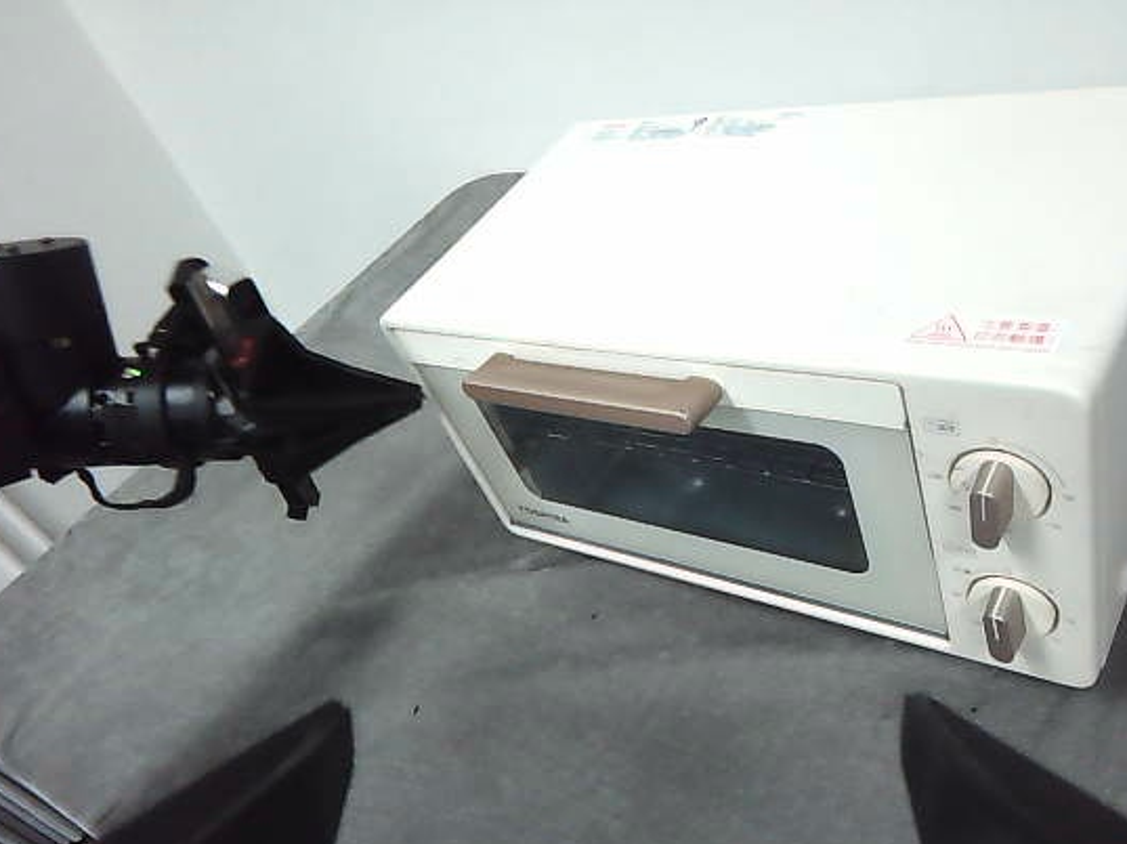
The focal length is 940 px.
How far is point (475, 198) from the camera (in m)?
1.107
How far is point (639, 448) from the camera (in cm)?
49.3
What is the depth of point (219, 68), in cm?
122.1
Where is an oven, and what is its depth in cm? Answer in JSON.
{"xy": [819, 234], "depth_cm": 42.8}
